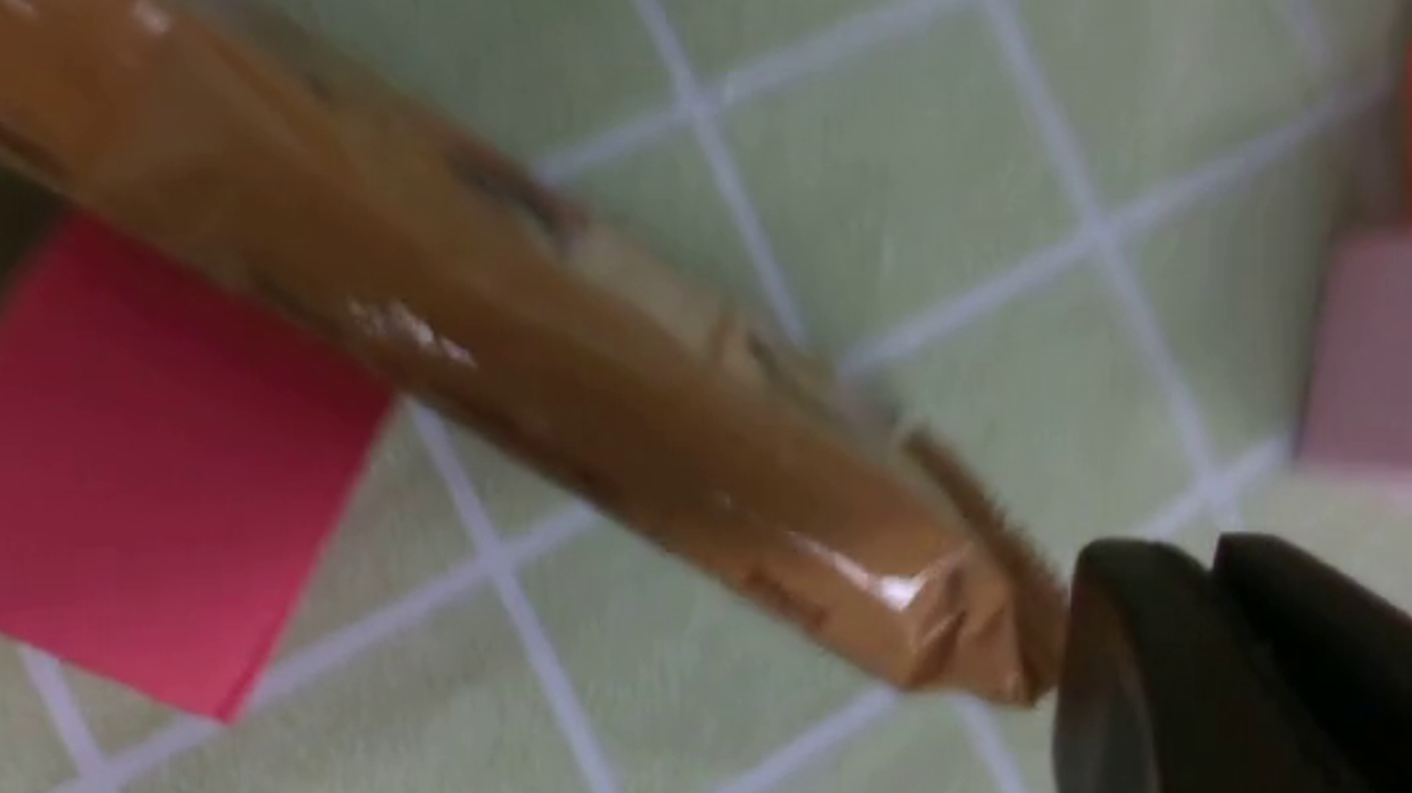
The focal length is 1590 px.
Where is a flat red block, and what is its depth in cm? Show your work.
Position in the image: (133, 461)
Edges: (46, 648), (223, 294)
Size in pixels = √((223 − 46)² + (648 − 294)²) = 396 px
True size ≈ 3.3 cm
Distance from the camera = focal length × true size ÷ size in pixels = 1590 × 3.3 ÷ 396 = 13.2 cm
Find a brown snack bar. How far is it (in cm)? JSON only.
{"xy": [424, 289], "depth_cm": 13.6}
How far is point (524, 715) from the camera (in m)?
0.186
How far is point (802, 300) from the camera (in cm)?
20.5
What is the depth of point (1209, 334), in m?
0.226
